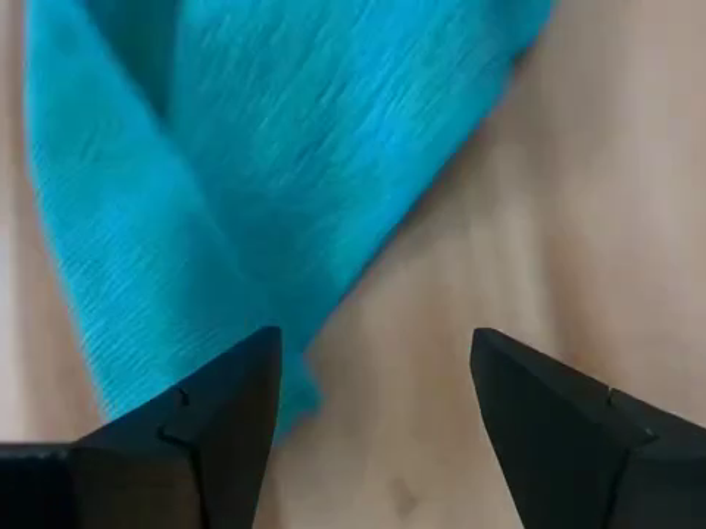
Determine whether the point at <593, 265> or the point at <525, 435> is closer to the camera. The point at <525, 435> sits closer.
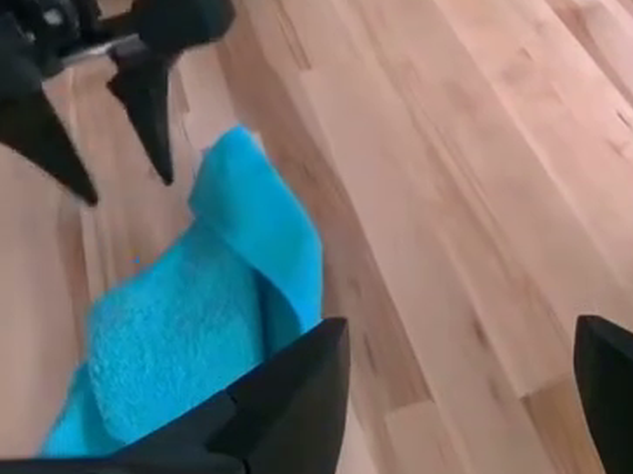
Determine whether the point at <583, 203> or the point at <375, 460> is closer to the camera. The point at <375, 460> sits closer.
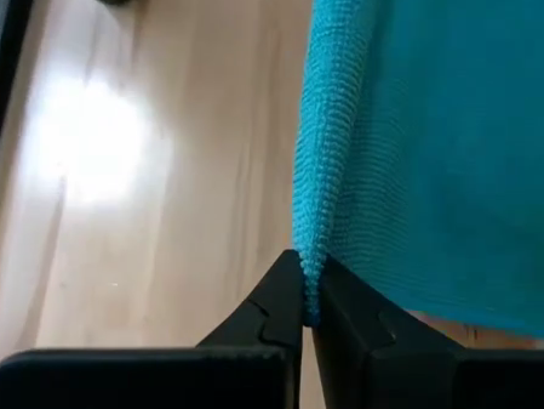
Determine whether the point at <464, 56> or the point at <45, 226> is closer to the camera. The point at <464, 56> sits closer.
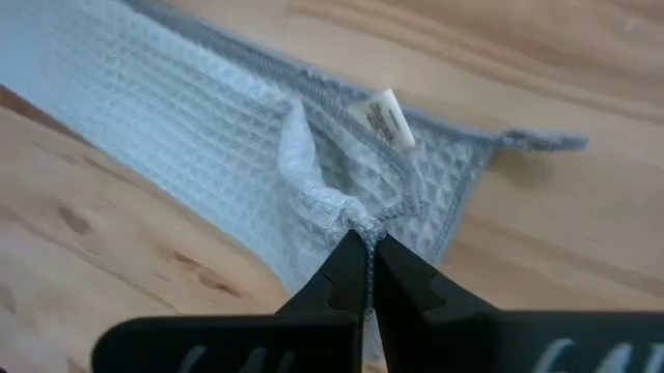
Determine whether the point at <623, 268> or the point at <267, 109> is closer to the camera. The point at <623, 268> sits closer.
